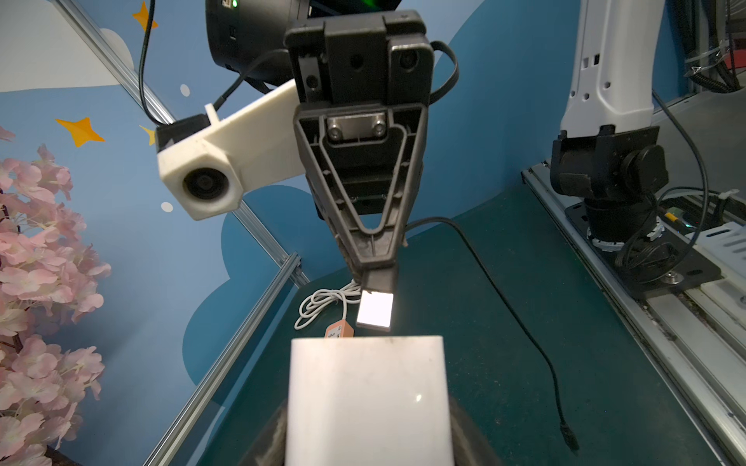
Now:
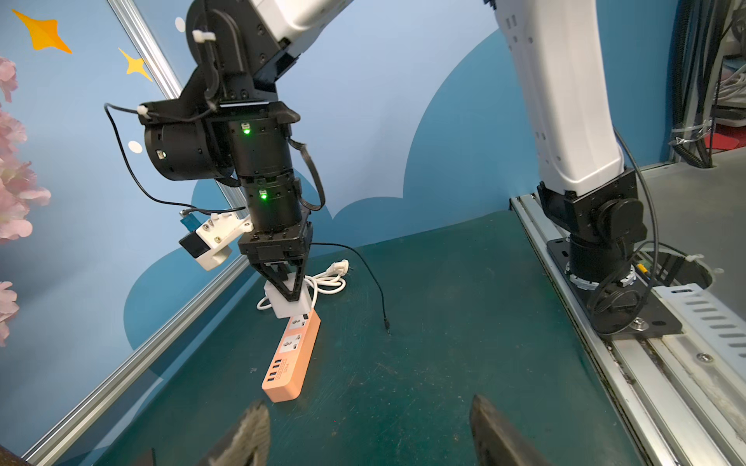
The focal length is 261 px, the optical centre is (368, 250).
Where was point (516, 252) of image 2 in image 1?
[535, 226]
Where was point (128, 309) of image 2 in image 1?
[186, 350]
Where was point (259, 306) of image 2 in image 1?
[296, 326]
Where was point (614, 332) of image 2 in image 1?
[647, 290]
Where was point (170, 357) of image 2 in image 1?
[228, 386]
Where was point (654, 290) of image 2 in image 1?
[687, 238]
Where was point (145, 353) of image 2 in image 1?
[206, 386]
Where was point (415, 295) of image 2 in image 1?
[440, 289]
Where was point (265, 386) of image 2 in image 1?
hidden
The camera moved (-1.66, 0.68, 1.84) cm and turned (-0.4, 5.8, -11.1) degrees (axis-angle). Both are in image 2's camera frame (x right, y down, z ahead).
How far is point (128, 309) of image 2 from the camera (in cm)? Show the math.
Match in image 1: (186, 350)
Lens distortion: small, but non-square pixels can throw off triangulation
Depth ≈ 49.2 cm
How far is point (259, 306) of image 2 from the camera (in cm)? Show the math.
Match in image 1: (296, 326)
Lens distortion: small
Without the rotation = (296, 326) rotated by (0.4, -5.8, 11.1) degrees = (253, 308)
Parallax in x = 253 - 259 = -6 px, too small to triangulate
Depth ≈ 59.8 cm
